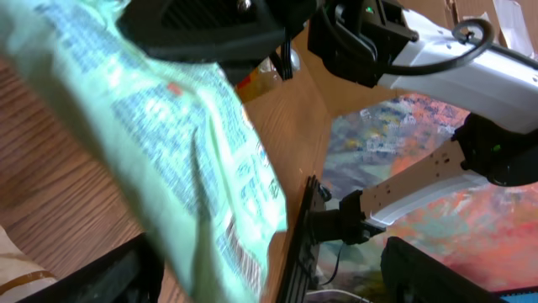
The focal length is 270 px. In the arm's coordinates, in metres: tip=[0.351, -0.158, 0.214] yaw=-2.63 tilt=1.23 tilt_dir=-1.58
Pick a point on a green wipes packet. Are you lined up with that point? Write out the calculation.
Green wipes packet: pixel (152, 112)
Going straight down, the gripper lands at: (33, 273)
Gap right in the picture ≈ -0.052 m (as if seen from straight overhead; perspective puts the point's pixel right of the landing spot)
Gap up in the picture ≈ 0.026 m
Picture right, in the arm's axes = (cos(yaw), sin(yaw)) = (cos(-2.63), sin(-2.63)) = (-0.872, -0.490)
Picture up, in the arm's axes = (-sin(yaw), cos(yaw)) = (0.490, -0.872)
Move = gap right × picture right + gap up × picture up = -0.052 × (-0.872, -0.490) + 0.026 × (0.490, -0.872) = (0.058, 0.003) m
Goal = tip + move = (0.351, -0.158) + (0.058, 0.003) = (0.409, -0.155) m
Distance to move = √(0.058² + 0.003²) = 0.058 m
Lined up (within 0.02 m)? 0.058 ≥ 0.02, so no
